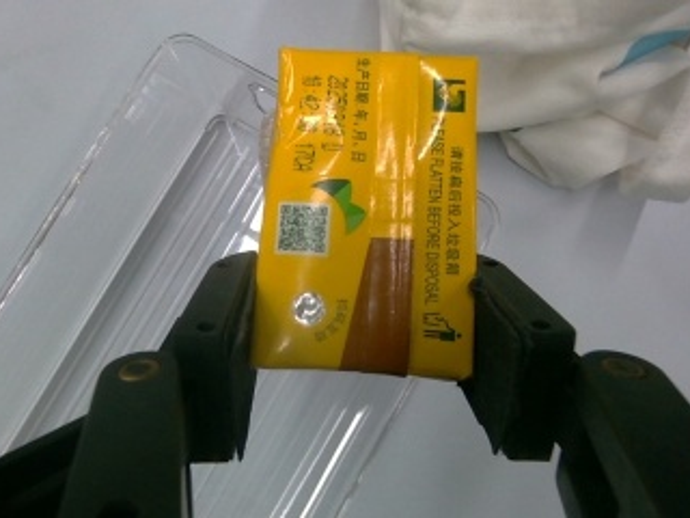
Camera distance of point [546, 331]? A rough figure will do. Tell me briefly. Point [546, 331] has a depth from the camera of 7cm.
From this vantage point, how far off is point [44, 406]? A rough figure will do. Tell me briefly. From the lens, point [44, 406] is about 24cm away.
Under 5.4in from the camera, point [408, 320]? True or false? True
